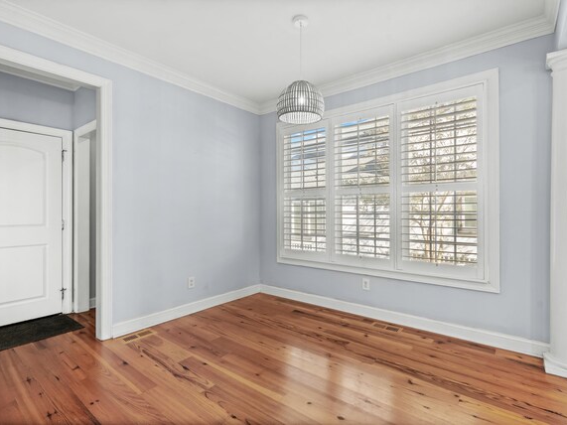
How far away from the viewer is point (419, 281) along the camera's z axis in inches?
122

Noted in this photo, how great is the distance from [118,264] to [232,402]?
1796 mm

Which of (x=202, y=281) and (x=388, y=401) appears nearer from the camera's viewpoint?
(x=388, y=401)

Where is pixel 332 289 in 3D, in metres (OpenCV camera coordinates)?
(0.59, 0.93, 3.80)

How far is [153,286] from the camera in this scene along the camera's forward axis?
11.0 feet

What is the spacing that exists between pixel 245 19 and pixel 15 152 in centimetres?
286

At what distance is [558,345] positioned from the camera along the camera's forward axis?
2258 mm

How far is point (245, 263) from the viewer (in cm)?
441

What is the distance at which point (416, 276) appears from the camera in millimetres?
3119

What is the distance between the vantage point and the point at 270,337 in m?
3.00

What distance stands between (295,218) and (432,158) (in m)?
1.84

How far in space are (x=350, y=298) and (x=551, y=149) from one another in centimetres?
232

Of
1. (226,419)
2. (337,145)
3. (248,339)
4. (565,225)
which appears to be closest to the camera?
(226,419)

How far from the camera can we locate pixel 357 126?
3.54 metres

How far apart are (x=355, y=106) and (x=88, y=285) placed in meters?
3.83

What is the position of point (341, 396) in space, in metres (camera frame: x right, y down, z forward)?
(0.37, 1.19, 2.03)

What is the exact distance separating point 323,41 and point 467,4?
112 centimetres

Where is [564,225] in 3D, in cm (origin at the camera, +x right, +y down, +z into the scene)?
(202, 10, 223)

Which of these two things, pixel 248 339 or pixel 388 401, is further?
pixel 248 339

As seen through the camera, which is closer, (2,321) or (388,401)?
(388,401)

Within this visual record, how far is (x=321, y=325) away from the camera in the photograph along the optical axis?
327cm

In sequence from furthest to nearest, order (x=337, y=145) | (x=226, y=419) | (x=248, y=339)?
(x=337, y=145)
(x=248, y=339)
(x=226, y=419)

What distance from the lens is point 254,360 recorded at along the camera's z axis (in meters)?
2.53
